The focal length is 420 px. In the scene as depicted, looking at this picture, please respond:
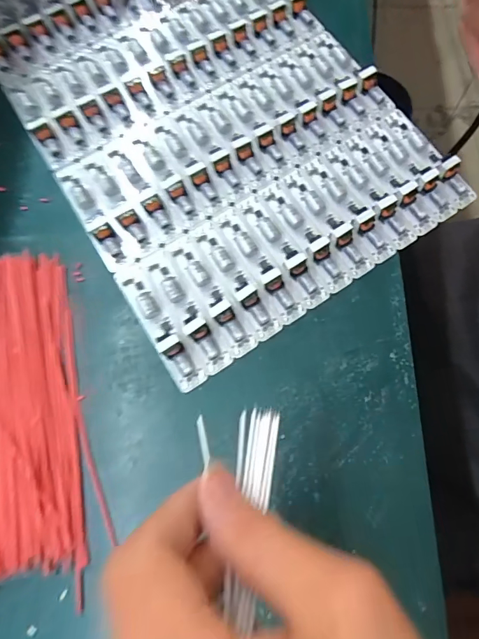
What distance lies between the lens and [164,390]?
0.727 ft

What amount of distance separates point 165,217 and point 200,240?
0.076 feet

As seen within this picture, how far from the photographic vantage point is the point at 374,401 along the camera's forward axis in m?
0.206

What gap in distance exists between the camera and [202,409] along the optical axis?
0.711 feet

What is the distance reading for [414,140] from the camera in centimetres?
23.0

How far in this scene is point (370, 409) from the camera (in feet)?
0.673

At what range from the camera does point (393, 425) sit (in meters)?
0.201

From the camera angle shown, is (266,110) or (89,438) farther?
(266,110)

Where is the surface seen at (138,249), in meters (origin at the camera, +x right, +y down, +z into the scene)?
(-0.053, -0.040, 0.240)

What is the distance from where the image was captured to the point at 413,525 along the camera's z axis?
0.191m

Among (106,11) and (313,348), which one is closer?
(313,348)

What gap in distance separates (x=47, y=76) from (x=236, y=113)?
127 mm

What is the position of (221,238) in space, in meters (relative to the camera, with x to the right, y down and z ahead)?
(-0.008, -0.046, 0.236)

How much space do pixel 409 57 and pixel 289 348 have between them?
141.5 centimetres

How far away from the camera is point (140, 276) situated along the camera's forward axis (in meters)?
0.237

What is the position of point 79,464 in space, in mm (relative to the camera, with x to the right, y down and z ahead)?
(-71, 65, 216)

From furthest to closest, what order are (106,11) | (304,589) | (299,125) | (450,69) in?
1. (450,69)
2. (106,11)
3. (299,125)
4. (304,589)

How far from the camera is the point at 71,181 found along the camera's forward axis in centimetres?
25.5

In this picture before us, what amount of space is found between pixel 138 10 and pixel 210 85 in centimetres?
8.4

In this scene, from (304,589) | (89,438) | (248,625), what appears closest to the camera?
(304,589)

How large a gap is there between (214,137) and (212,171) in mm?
30

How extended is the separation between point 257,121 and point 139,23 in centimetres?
11.5

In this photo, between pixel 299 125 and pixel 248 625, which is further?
pixel 299 125
